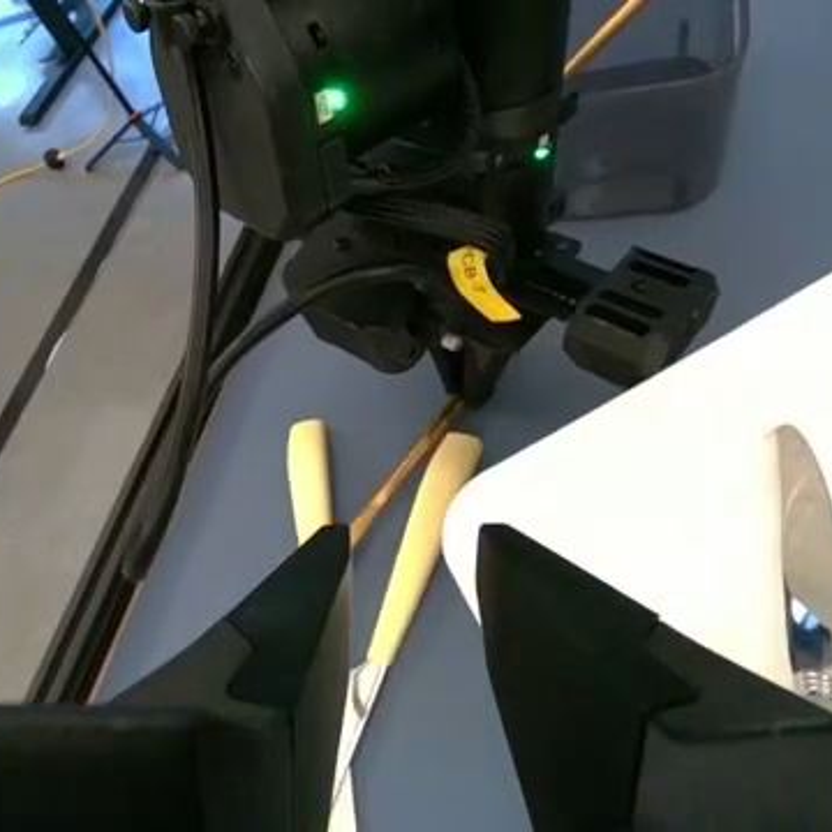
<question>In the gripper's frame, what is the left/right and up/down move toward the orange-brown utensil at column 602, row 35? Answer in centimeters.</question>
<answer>right by 12.3 centimeters / up by 11.4 centimeters</answer>
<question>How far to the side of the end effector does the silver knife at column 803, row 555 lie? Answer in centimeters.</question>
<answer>right by 15.6 centimeters</answer>
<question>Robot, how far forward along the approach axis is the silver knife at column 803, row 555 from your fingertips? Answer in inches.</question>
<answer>about 5.5 inches</answer>
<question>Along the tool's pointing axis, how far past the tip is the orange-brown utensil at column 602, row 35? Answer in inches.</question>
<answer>about 13.2 inches</answer>
